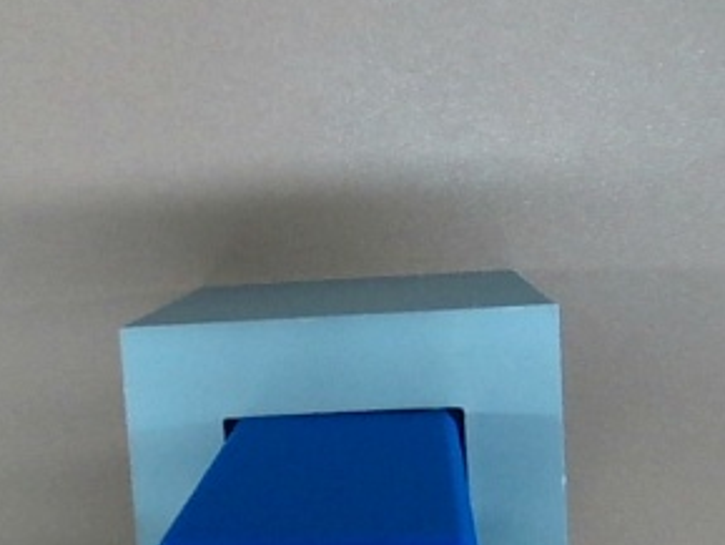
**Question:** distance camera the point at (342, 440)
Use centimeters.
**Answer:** 19 centimeters

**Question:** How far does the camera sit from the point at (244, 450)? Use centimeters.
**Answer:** 18 centimeters

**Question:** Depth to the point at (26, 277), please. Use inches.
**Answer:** 11 inches

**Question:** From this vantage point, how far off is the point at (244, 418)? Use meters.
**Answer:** 0.20 meters

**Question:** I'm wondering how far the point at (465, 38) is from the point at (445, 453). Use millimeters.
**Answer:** 137 millimeters

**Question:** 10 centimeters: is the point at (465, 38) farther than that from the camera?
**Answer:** yes

